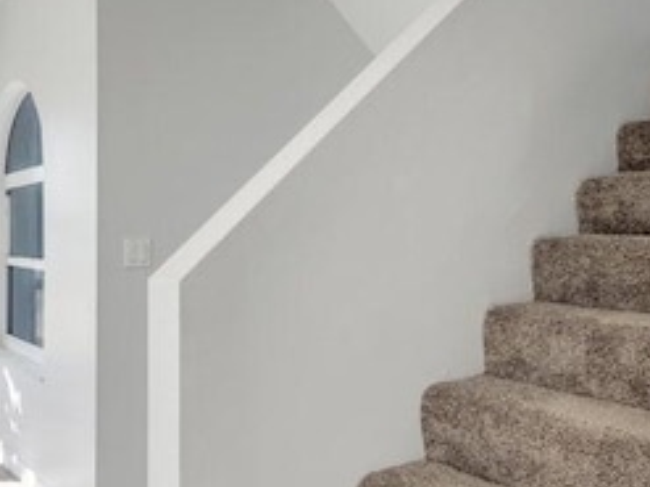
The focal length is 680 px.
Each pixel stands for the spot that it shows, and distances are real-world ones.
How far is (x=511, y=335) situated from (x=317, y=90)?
1.75m

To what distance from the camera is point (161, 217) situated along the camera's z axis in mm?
2746

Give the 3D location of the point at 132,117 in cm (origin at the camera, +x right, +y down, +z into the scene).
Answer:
(-77, -51, 261)

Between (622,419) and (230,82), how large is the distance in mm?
1971

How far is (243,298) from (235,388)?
185 millimetres

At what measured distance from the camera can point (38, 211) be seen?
325 centimetres

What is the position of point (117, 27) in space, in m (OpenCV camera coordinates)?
(-0.82, -0.86, 2.56)

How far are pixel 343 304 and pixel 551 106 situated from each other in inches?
39.7

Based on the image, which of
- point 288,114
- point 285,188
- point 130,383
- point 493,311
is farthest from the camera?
point 288,114

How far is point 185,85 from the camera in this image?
279 centimetres

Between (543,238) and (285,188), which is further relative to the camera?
(543,238)

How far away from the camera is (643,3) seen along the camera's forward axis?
8.67 feet

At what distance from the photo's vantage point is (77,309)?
2651mm

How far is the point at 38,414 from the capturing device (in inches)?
116

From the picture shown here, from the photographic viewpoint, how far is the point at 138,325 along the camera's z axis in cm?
267

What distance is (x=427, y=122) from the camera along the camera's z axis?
1821 mm

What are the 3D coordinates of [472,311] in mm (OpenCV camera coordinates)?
(346, 178, 1971)

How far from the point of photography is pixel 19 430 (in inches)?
123

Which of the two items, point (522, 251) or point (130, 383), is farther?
point (130, 383)

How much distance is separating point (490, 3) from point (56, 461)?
7.78 feet

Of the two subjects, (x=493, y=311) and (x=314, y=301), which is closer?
(x=314, y=301)

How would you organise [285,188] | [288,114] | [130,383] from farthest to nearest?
[288,114] > [130,383] > [285,188]

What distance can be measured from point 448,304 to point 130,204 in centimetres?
133
